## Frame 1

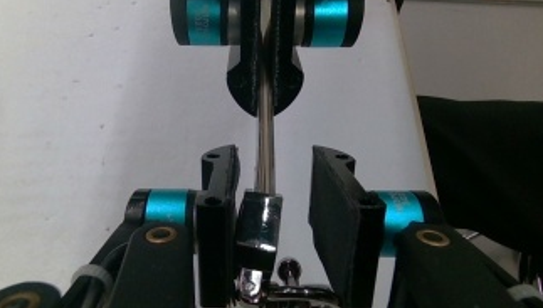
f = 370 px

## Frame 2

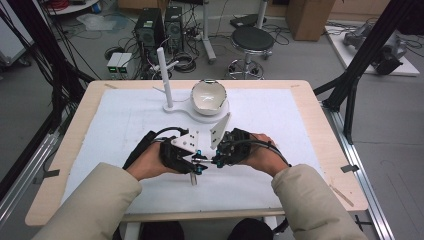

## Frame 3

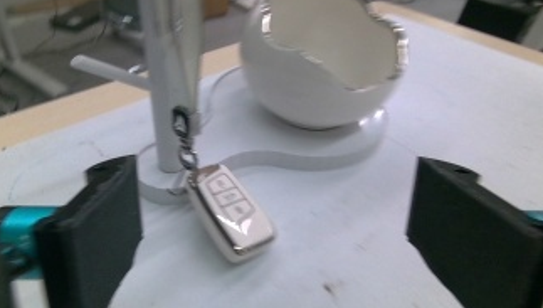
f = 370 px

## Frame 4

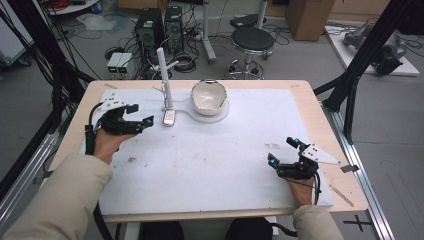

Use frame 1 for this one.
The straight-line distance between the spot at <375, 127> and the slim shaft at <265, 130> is 142mm.
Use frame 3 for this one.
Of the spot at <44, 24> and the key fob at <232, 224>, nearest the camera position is the key fob at <232, 224>.
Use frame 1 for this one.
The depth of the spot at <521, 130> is 327mm.
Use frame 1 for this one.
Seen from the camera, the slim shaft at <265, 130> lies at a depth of 107mm.
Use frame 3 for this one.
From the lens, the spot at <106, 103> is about 370mm away.
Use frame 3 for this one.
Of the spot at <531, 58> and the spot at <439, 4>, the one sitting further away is the spot at <439, 4>.
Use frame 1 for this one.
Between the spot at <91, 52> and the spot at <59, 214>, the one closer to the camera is the spot at <59, 214>.
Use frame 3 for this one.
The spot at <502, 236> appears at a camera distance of 73mm.
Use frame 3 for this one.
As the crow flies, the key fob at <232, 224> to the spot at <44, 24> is 2260mm.
